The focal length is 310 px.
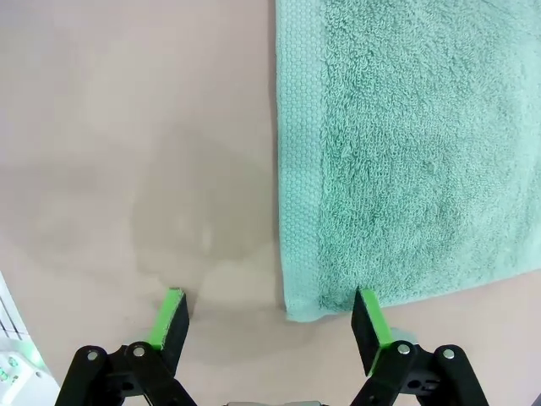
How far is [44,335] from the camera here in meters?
0.141

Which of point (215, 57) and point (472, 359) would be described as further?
point (472, 359)

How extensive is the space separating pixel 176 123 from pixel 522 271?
0.234 metres

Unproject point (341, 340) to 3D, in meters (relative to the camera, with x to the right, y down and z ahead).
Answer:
(0.039, 0.073, 0.157)

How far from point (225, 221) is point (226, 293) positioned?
37mm

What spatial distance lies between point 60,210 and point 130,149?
4.8cm

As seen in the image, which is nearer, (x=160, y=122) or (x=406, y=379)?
(x=406, y=379)

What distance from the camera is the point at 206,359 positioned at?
15.3 centimetres

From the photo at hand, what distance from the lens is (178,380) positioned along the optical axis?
158mm

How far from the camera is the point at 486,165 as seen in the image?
0.433 feet

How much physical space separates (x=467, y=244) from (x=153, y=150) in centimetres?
16.5

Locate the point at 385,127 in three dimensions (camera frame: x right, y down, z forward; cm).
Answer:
(4.9, -3.5, 12.1)

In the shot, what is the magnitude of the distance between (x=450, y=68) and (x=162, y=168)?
5.39 inches

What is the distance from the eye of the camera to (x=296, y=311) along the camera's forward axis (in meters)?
0.147

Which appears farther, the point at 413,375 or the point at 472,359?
the point at 472,359

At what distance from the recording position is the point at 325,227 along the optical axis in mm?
134

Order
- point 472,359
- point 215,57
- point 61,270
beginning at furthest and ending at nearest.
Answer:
point 472,359
point 61,270
point 215,57

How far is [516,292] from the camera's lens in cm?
16.7

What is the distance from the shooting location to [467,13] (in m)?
0.106

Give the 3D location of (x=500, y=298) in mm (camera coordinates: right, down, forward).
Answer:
(162, 63, 166)

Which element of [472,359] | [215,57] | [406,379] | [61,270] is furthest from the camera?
[472,359]

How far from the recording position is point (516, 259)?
0.510 ft

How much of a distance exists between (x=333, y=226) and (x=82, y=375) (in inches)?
4.52
